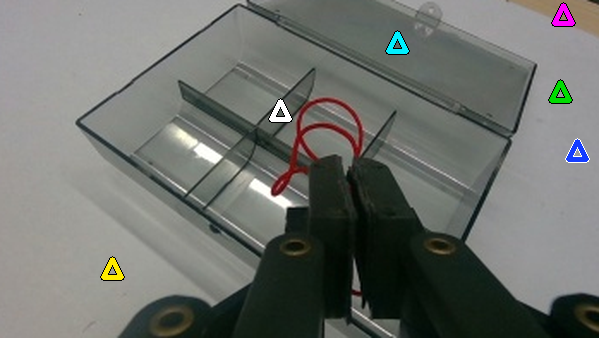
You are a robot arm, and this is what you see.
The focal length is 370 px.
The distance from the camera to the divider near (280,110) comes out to 225 mm.
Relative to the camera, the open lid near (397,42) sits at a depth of 289 mm.
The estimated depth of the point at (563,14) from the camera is 334 mm.
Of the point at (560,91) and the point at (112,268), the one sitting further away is the point at (560,91).
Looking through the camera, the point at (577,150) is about 239 mm away.
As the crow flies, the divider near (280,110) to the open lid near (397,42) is 126 mm.
